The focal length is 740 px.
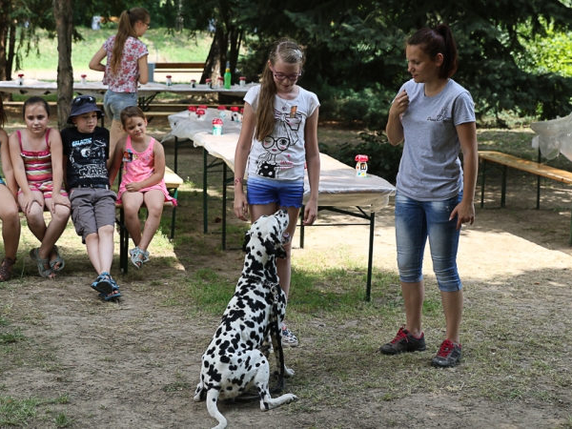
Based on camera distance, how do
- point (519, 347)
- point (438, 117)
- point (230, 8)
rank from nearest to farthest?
point (438, 117) → point (519, 347) → point (230, 8)

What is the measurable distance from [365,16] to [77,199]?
662 cm

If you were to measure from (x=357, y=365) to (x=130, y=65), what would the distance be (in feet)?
17.0

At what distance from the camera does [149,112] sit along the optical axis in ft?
55.7

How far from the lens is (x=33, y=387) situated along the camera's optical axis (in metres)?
3.90

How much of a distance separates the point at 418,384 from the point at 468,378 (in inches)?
12.7

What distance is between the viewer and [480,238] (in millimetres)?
8000

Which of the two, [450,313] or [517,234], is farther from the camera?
[517,234]

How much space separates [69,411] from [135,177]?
9.70 ft

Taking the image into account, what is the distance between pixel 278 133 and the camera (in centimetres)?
424

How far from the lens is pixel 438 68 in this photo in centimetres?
398

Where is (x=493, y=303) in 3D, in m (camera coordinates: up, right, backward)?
(-0.68, 1.59, -5.73)

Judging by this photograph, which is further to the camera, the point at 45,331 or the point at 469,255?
the point at 469,255

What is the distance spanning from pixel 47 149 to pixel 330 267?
8.63 ft

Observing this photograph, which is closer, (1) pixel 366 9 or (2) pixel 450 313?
(2) pixel 450 313

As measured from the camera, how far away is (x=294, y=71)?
160 inches

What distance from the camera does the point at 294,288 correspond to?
5904 millimetres

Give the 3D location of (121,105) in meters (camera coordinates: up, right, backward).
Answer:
(1.24, -1.86, -8.39)

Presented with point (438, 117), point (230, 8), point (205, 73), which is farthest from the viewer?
point (205, 73)

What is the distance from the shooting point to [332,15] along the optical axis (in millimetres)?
10991

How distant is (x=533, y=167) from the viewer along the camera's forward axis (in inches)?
356

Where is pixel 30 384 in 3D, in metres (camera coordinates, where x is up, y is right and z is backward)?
(-0.91, -1.36, -3.94)

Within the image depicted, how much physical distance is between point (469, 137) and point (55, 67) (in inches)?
1256
